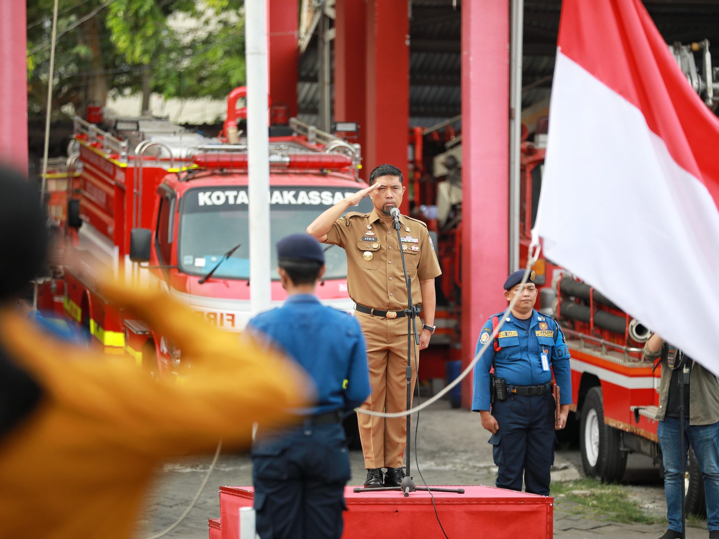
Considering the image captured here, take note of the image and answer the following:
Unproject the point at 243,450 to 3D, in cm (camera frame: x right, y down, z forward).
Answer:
(-30, 46, 495)

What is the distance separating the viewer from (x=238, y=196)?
65.0 ft

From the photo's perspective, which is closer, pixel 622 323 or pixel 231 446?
pixel 231 446

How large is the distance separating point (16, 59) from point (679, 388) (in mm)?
14747

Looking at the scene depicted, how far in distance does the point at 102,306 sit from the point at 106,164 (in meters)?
2.58

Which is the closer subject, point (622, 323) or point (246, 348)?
point (246, 348)

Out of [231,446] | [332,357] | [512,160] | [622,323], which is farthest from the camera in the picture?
[512,160]

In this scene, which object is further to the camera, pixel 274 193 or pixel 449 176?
pixel 449 176

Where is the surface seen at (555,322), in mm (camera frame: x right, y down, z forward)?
(1392, 378, 13753)

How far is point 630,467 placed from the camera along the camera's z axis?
20.6 metres

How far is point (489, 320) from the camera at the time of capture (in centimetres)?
1315

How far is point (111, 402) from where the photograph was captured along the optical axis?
4201mm

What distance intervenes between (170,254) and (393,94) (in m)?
15.3

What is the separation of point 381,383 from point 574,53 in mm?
4429

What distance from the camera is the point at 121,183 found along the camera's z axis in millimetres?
24074

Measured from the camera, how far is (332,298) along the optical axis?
751 inches

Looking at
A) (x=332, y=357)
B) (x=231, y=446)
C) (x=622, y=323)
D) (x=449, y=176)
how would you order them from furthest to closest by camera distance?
(x=449, y=176)
(x=622, y=323)
(x=332, y=357)
(x=231, y=446)

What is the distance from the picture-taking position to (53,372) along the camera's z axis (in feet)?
13.6

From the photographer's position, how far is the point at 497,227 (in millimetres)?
25837

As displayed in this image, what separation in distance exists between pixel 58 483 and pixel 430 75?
47.2m

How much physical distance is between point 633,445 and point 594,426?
1.76 meters

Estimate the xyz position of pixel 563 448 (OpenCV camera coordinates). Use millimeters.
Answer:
(2357, 2074, 22382)

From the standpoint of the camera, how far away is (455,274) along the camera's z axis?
29229 mm
